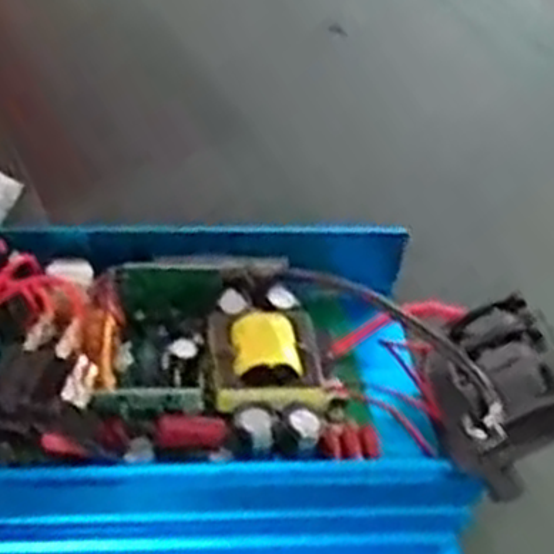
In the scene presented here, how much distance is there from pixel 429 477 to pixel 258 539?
7.3 cm

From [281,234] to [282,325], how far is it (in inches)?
2.32

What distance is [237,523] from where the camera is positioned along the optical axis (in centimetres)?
42.0

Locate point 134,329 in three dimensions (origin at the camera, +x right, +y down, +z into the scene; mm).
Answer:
(-65, 24, 476)

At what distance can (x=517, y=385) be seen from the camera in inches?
15.93

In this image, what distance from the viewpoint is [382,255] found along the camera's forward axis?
51.3cm

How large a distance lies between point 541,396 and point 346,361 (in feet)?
0.39

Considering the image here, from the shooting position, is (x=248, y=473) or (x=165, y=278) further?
(x=165, y=278)

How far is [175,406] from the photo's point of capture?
1.421 ft

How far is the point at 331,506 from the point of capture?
424mm

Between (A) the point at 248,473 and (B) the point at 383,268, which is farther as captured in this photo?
(B) the point at 383,268

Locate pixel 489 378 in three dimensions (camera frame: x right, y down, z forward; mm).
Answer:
(81, 39, 415)

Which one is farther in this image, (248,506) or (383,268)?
(383,268)

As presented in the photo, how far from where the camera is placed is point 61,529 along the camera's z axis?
0.41 m

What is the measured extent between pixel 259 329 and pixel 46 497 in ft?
0.39

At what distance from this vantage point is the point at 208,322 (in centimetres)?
46.9

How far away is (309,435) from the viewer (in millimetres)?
427

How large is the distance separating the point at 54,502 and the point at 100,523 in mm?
21

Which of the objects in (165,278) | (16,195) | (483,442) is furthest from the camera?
(16,195)

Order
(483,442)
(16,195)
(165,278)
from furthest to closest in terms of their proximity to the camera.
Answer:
(16,195) > (165,278) > (483,442)

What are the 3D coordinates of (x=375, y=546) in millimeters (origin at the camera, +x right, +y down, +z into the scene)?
(39, 110, 440)

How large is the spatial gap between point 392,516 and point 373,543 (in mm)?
16

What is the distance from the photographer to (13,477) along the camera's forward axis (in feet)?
1.29
